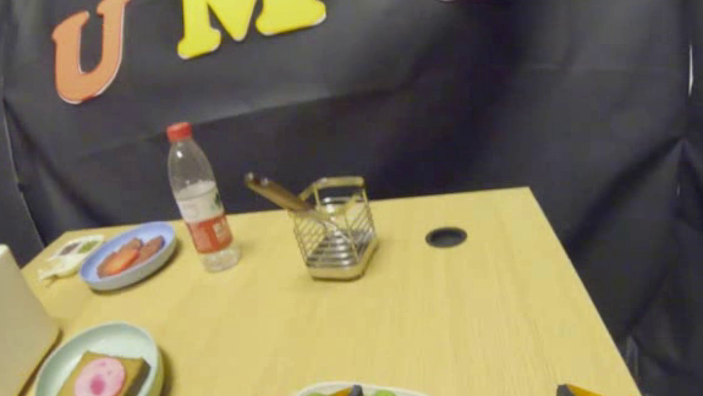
Camera distance of the spot at column 351, row 219, in centimeters?

50.3 cm

The blue plate at column 128, row 256 is it farther from camera than the wooden table at column 455, row 320? Answer yes or no.

yes

Estimate the distance that separates the spot at column 423, row 72 and the spot at column 351, row 219. Answer in centimeters.

39.4 cm

Tell me how far into the scene the spot at column 423, row 72 sits, measured from the camera. Answer in centimeters.

71.4 cm

Checking: how far is the blue plate at column 128, row 256 from the spot at column 467, row 163, in centimeters?

68.7 cm

Tell me which of the spot at column 693, row 219 and the spot at column 615, row 322 sits nearer to the lens.

the spot at column 693, row 219

How far is the spot at column 231, row 274 from me, looking through this camera, in centimeters?

54.2 cm

